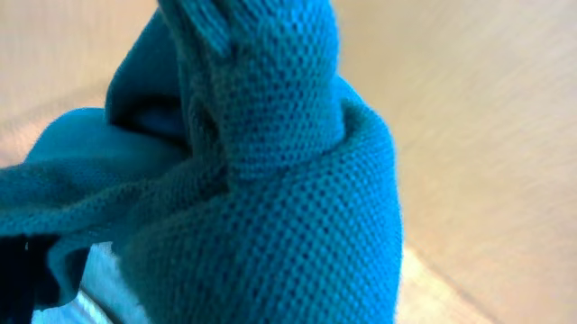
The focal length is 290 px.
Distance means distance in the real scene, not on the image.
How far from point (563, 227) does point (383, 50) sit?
11.36 inches

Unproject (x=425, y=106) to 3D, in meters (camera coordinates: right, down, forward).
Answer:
(0.151, -0.063, 0.326)

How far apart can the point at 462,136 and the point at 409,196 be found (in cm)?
11.5

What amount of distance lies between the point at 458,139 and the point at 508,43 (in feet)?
0.35

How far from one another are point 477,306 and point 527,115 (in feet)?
1.12

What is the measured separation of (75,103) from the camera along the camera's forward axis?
34.7cm

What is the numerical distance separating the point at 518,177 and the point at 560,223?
0.249 ft

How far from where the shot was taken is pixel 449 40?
0.28 metres

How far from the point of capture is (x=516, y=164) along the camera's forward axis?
12.42 inches

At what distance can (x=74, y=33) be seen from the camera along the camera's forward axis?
28.9 cm

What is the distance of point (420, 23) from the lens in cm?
28.2

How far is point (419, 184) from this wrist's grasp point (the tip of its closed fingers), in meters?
0.34

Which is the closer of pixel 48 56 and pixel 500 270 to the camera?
pixel 48 56

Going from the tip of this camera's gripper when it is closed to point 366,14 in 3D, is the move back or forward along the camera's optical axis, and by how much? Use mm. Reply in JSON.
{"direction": "forward", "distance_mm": 205}

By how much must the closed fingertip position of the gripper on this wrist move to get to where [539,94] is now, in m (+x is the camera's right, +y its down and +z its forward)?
(0.234, -0.098, 0.175)

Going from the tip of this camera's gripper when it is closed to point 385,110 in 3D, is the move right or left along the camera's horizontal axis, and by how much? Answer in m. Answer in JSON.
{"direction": "right", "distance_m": 0.116}

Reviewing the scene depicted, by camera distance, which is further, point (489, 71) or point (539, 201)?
point (539, 201)

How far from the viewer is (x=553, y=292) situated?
388mm

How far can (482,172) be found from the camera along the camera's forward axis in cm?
33.8

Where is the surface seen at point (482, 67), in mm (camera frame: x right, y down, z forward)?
(186, -91, 279)

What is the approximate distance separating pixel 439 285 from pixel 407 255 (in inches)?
2.80

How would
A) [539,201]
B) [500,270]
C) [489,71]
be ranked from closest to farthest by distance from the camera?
[489,71] → [539,201] → [500,270]

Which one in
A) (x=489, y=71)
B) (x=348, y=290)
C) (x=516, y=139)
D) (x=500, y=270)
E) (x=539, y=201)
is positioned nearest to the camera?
(x=348, y=290)

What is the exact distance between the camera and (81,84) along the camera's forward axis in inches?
13.40

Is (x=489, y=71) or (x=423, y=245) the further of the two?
(x=423, y=245)

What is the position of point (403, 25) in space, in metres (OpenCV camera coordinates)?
(0.114, -0.137, 0.290)

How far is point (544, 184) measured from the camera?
0.31 metres
